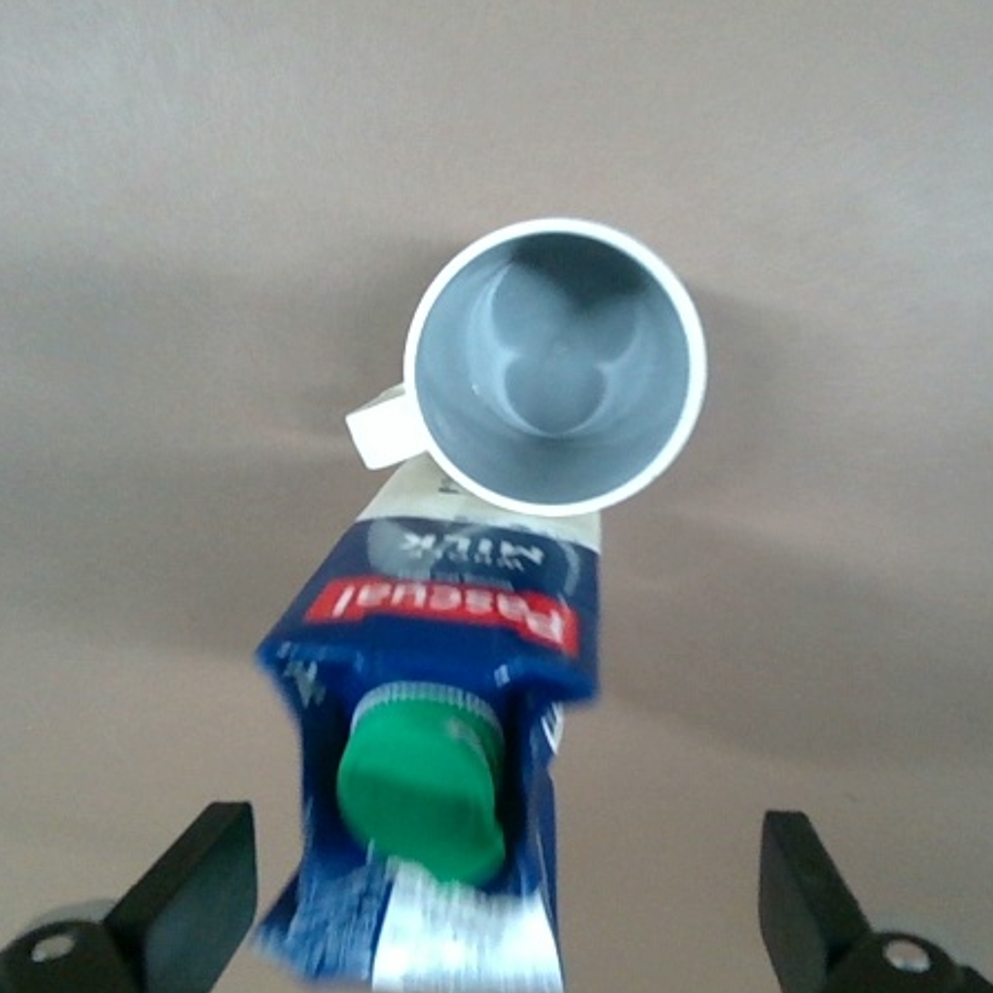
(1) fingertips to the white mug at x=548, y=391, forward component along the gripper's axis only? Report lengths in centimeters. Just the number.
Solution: 16.1
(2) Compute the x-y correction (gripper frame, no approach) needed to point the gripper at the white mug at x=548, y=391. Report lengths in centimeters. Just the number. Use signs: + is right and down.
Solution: (0.5, -10.0)
